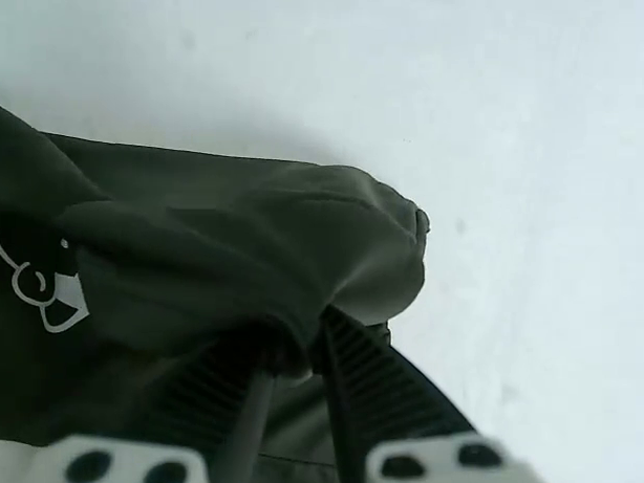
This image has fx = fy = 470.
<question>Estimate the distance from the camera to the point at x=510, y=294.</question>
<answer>27.3 centimeters</answer>
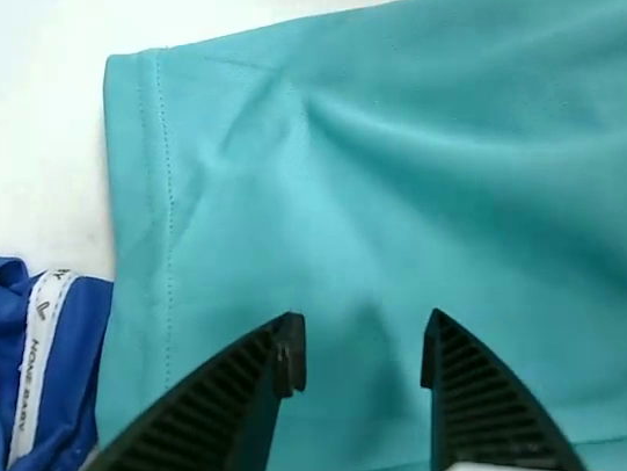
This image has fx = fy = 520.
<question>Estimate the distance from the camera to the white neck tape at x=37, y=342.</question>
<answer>16.6 centimeters</answer>
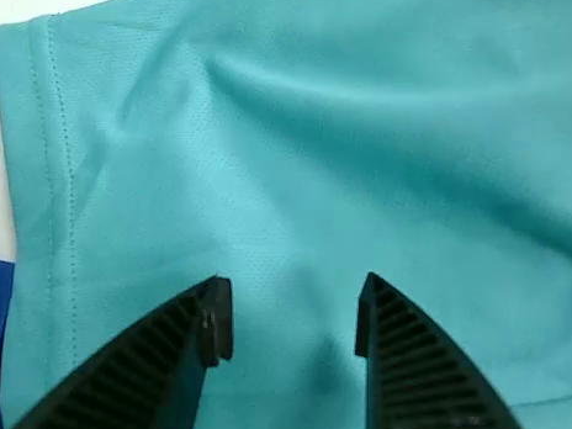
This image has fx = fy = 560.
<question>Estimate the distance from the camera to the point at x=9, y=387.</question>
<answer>14.9 centimeters</answer>
